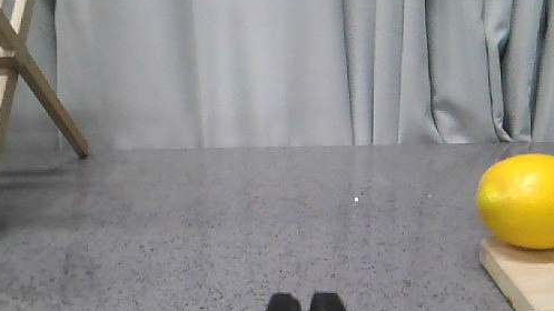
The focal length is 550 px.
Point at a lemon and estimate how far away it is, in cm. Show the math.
Location: (541, 201)
Endpoints: (539, 153), (539, 248)
Apparent size = 248 − 153 = 95 px
Physical size ≈ 6.2 cm
Depth = focal length × physical size / apparent size = 550 × 6.2 / 95 = 35.9 cm
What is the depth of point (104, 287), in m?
0.38
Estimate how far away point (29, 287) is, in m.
0.38
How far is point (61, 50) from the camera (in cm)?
67.2
